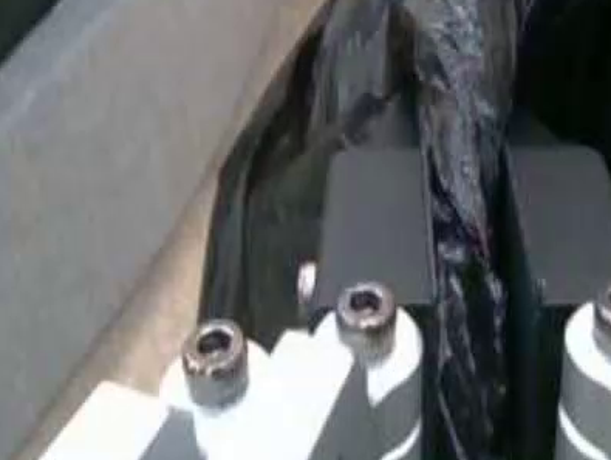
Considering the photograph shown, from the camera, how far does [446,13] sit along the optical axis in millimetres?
131

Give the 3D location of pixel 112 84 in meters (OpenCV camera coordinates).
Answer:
(-0.139, -0.081, 0.567)

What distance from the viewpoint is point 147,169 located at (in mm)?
621

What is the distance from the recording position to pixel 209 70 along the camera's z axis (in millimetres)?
684

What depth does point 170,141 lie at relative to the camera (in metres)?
0.64

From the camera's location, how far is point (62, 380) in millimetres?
581

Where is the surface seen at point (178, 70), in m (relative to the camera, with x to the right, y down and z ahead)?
(-0.103, -0.100, 0.637)

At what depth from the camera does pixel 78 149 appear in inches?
21.51

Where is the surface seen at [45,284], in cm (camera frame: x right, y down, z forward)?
(-17.5, 2.6, 54.6)

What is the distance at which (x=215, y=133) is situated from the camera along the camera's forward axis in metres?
0.71

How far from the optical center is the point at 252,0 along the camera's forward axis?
0.76 metres

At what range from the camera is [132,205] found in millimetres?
611

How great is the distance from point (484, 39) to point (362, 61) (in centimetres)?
2.6

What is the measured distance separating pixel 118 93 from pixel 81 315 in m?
0.12
